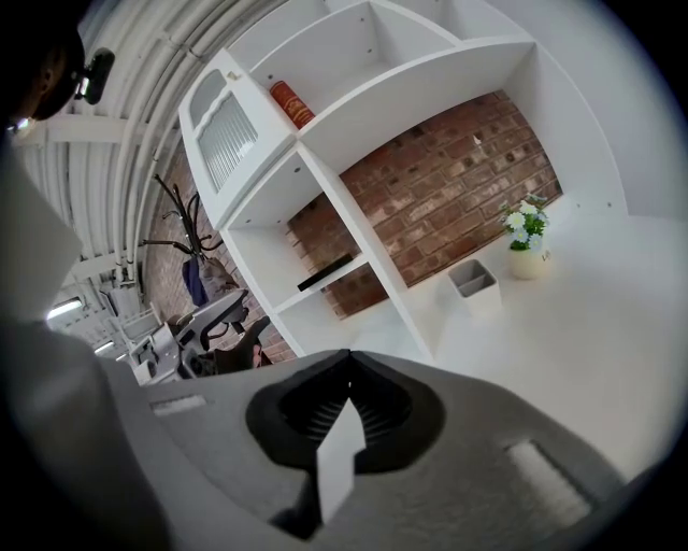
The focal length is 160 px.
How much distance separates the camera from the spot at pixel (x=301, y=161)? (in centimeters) 30.5
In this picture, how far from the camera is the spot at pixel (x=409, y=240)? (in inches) 21.8
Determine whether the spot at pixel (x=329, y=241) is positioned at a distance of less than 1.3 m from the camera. yes
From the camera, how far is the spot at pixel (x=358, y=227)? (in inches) 11.2
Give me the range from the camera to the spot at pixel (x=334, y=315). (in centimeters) 60.5
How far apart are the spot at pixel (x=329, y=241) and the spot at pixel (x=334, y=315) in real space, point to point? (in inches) 11.4
